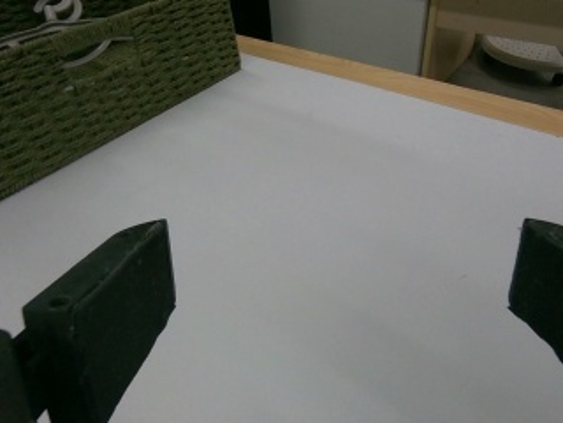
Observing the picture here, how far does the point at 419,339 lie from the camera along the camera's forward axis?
24.0 centimetres

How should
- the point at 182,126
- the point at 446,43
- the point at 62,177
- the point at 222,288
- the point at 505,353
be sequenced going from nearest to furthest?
the point at 505,353, the point at 222,288, the point at 62,177, the point at 182,126, the point at 446,43

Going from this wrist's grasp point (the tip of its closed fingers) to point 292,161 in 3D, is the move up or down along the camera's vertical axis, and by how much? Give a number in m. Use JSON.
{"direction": "up", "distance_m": 0.058}

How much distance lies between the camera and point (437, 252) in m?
0.286

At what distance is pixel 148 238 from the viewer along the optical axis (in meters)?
0.086

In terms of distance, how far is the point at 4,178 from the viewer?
39.1 centimetres

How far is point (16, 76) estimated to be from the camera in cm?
37.0

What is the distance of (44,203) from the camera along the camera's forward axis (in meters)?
0.387

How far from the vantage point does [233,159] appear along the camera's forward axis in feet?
1.327

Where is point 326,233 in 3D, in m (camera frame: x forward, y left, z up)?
(0.314, -0.037, -0.018)

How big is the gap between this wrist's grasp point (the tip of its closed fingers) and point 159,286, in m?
0.050

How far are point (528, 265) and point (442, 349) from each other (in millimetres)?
173

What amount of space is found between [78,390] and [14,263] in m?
0.327

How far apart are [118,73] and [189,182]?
162 mm

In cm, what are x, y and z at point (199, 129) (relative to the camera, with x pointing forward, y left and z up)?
(45.4, 9.5, 9.6)

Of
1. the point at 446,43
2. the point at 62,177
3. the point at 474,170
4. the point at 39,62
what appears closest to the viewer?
the point at 474,170

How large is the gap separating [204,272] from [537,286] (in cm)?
25.1

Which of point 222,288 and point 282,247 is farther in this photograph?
point 282,247

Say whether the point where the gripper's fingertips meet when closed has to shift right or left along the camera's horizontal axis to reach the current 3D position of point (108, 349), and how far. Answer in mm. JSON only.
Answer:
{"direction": "left", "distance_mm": 48}

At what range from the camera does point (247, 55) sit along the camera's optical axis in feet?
1.973

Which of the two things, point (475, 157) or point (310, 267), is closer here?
point (310, 267)

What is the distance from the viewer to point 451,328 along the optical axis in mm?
241

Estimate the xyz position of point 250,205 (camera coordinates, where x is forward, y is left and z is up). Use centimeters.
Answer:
(35.0, 2.7, 0.6)

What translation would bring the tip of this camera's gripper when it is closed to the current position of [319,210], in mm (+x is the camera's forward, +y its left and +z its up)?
(223, -17, 7)

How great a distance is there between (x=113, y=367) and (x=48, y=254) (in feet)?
1.019
